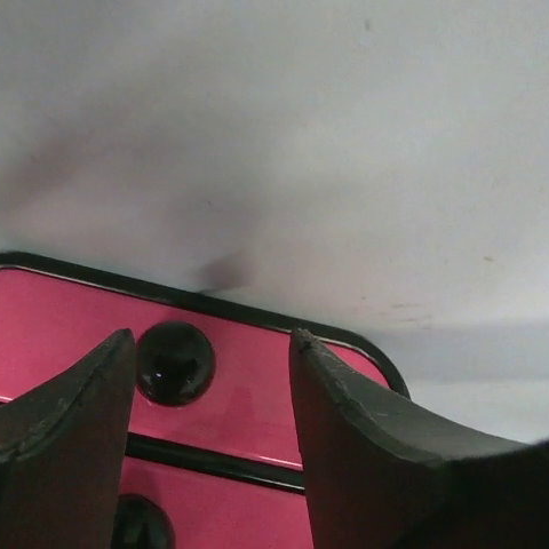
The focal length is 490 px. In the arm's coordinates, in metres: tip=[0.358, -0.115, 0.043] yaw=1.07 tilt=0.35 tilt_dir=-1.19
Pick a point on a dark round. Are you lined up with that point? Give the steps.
Dark round: pixel (175, 351)
Going straight down, the gripper lands at: (232, 248)
Error right in the image ~ -0.014 m
Error up in the image ~ -0.031 m
Image right, in the arm's axes = (cos(yaw), sin(yaw)) = (cos(1.07), sin(1.07)) = (0.480, 0.877)
Image up, in the arm's axes = (-sin(yaw), cos(yaw)) = (-0.877, 0.480)
Move = error right * image right + error up * image up = -0.014 * (0.480, 0.877) + (-0.031) * (-0.877, 0.480) = (0.020, -0.027) m
Goal = tip + move = (0.358, -0.115) + (0.020, -0.027) = (0.378, -0.142) m
Distance to move = sqrt(0.020**2 + (-0.027)**2) = 0.034 m
Lined up (within 0.02 m)? 0.034 >= 0.02, so no
